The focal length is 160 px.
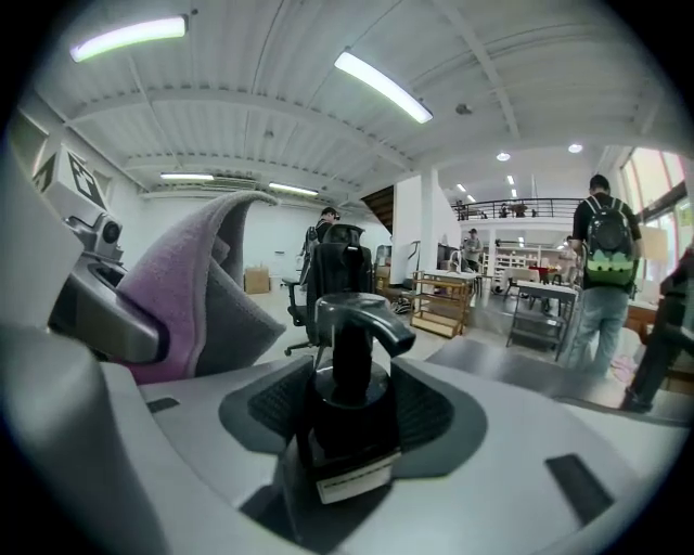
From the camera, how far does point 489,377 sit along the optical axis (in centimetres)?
17.7

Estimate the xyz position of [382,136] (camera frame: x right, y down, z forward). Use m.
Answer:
(0.493, -2.249, 2.069)

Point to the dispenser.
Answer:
(349, 369)

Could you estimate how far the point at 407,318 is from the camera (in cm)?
250.7

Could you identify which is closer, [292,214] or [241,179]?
[241,179]

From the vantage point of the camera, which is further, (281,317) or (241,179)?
(241,179)

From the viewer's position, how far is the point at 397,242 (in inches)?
133.50

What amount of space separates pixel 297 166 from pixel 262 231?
6.608ft

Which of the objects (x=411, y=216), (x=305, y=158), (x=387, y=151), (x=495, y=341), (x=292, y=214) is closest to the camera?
(x=495, y=341)

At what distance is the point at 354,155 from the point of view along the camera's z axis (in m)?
2.676

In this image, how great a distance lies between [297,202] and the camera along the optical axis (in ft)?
14.165

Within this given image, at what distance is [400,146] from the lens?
7.530 feet

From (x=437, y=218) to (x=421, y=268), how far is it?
0.934m

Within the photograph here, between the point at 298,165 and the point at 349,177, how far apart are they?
4.003ft

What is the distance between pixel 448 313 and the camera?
2291 mm

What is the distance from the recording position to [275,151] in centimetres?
242.5

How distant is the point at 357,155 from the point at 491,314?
3492 millimetres

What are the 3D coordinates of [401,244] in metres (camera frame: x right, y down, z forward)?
(1.102, -0.747, 3.418)
